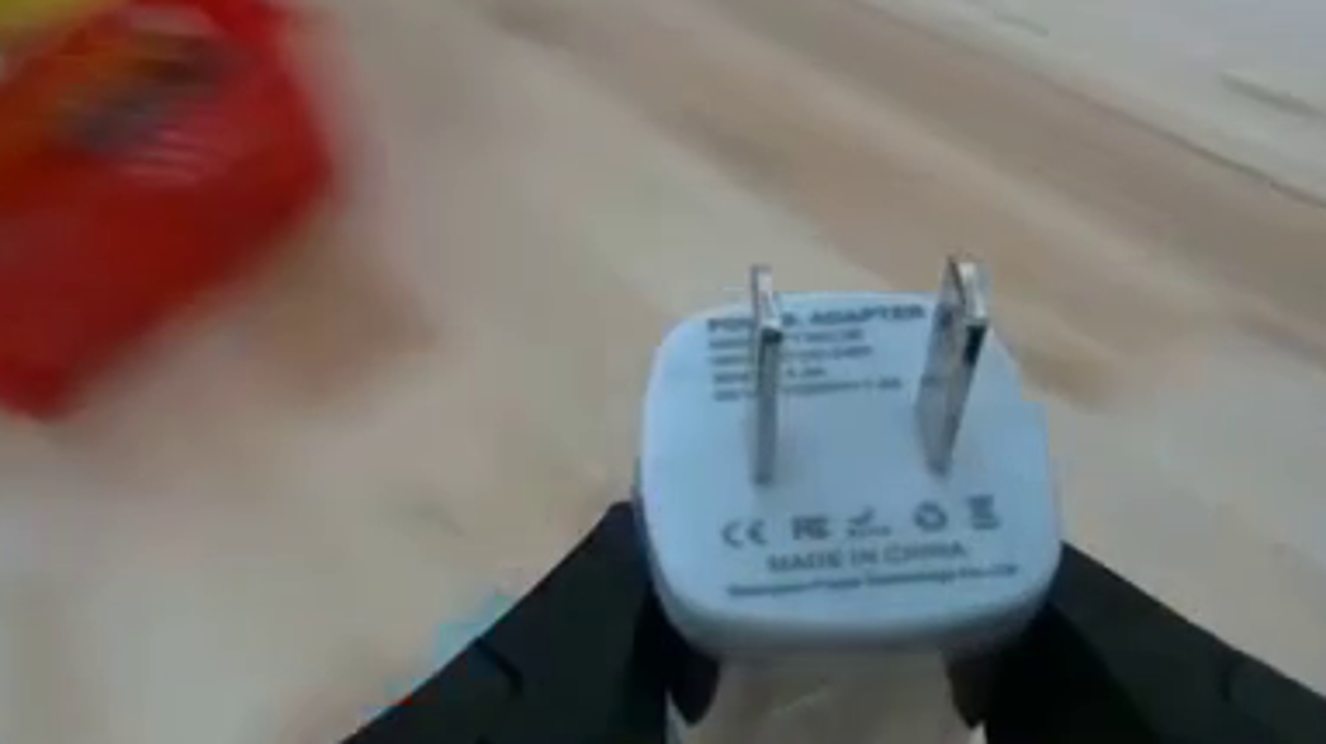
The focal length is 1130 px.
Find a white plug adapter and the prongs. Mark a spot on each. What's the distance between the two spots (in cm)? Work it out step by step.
White plug adapter: pixel (846, 517), depth: about 7.8 cm
Prongs: pixel (950, 375), depth: about 7.9 cm
Offset in the image plane: about 1.2 cm
Depth offset = 7.9 - 7.8 = 0.1 cm
Straight-line distance = sqrt(offset in the image plane^2 + depth offset^2) = sqrt(1.2^2 + 0.1^2) = 1.2 cm
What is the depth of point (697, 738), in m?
0.092
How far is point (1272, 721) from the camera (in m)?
0.066
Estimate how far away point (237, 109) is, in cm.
31.9
